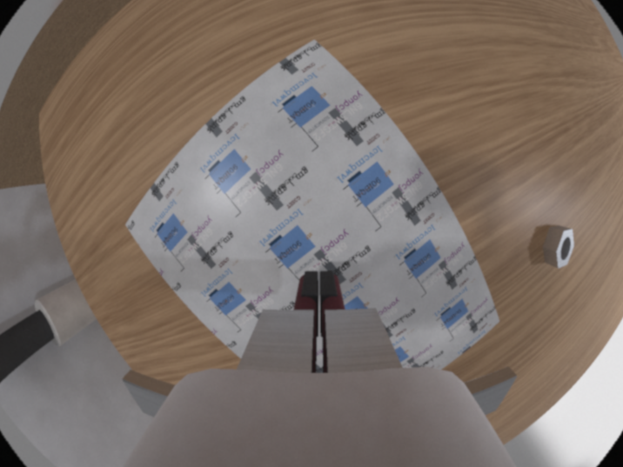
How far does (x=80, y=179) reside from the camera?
14.4cm

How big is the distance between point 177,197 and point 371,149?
13.9 cm

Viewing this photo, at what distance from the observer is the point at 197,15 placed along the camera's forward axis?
0.373 feet

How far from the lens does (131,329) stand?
0.579 feet

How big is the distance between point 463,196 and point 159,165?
228 millimetres

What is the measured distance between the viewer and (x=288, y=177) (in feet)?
0.470

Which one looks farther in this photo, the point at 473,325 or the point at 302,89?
the point at 473,325

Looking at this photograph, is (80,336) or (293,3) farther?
(80,336)

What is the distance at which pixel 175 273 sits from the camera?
15.9 centimetres

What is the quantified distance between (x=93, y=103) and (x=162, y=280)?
7.79 inches

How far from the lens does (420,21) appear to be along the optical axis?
0.369 feet

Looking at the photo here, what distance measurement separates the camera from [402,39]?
0.118 m

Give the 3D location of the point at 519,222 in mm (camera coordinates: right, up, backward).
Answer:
(185, 10, -144)

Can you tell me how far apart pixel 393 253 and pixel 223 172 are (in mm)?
129

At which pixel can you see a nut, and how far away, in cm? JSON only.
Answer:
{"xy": [555, 245], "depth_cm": 13.1}

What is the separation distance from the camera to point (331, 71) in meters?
0.127

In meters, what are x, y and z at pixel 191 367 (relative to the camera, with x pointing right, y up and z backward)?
(-0.120, -0.135, -0.182)

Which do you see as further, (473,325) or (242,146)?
(473,325)
